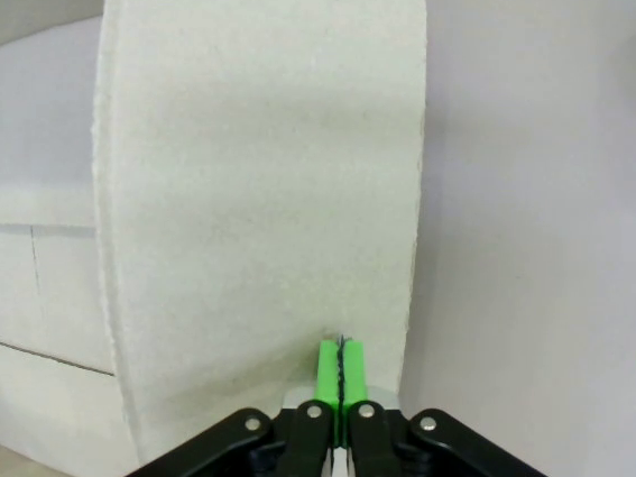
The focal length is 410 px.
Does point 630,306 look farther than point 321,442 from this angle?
Yes

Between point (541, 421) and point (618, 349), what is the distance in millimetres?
69

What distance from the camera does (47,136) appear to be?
0.198 meters

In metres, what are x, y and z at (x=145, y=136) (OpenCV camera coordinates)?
(-0.048, -0.029, 0.103)

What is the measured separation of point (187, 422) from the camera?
125 millimetres

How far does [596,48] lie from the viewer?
0.551 ft

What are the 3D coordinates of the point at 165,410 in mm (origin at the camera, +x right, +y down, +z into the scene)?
(-52, 57, 120)

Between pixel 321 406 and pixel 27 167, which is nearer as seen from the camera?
pixel 321 406

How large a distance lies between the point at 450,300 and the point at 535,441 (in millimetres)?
127

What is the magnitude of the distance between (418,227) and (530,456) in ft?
0.593

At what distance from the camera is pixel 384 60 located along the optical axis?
0.140 m

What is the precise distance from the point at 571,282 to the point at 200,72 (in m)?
0.210

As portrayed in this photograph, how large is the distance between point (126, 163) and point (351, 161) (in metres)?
0.075

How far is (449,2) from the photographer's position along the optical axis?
0.172m

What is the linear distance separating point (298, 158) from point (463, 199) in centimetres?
10.1

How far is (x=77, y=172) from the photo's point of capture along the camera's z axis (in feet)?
0.660

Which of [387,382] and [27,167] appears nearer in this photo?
[387,382]

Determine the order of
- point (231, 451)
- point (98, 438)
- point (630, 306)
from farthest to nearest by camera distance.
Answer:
1. point (98, 438)
2. point (630, 306)
3. point (231, 451)

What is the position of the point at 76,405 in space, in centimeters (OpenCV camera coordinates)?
(-17.5, 11.9, 23.5)

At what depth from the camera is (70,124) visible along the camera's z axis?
196 millimetres

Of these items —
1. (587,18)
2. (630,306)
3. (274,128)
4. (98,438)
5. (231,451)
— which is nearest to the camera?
(231,451)

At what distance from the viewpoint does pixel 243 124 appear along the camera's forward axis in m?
0.117

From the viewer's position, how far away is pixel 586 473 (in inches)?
8.57
